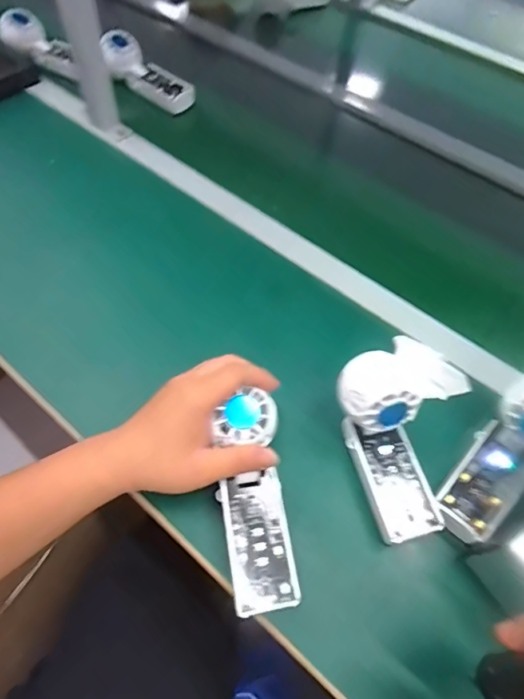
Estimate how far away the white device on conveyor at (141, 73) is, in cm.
65.9
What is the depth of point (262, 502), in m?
0.33
